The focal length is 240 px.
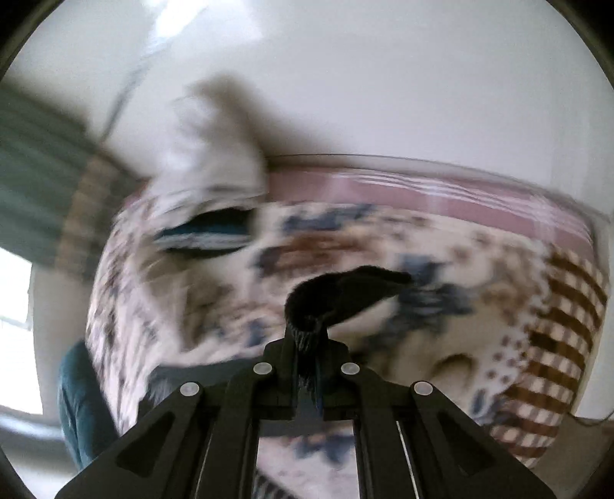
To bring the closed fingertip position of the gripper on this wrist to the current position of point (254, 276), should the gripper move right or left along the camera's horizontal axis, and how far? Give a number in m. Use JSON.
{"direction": "left", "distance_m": 0.067}

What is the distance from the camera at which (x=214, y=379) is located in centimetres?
27.9

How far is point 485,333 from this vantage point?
0.149 meters

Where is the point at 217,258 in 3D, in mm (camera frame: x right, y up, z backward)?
(-134, 2, -340)

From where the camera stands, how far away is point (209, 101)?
0.234 metres

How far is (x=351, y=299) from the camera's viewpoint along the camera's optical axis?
10.2 centimetres

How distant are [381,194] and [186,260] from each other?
29.4 cm

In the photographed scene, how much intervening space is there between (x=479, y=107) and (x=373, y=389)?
28.0 cm

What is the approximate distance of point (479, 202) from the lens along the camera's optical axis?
183 millimetres

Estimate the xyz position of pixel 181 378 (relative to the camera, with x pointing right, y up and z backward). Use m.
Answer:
(-0.201, -0.191, -0.307)

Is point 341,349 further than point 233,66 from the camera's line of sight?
No

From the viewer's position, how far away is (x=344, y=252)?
0.790ft

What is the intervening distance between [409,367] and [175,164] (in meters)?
0.351

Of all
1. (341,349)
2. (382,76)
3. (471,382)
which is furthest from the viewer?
(382,76)

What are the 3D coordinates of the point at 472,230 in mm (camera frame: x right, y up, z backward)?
(156, 28, -180)

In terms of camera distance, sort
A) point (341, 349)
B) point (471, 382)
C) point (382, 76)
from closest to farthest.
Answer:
point (341, 349), point (471, 382), point (382, 76)

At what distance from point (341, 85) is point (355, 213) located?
168mm

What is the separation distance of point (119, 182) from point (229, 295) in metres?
1.333

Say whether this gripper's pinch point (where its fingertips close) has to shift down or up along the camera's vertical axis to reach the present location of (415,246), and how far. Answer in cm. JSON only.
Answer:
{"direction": "up", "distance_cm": 5.0}

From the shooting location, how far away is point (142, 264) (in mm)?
310

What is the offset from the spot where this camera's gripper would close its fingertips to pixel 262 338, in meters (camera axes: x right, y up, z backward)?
(-0.052, -0.055, -0.132)

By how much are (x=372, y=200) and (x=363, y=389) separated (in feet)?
0.705

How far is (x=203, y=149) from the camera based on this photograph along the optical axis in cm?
24.2

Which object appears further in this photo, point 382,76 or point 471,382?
point 382,76

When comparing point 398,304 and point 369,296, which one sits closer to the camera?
point 369,296

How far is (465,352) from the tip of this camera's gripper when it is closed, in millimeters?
141

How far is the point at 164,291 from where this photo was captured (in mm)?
288
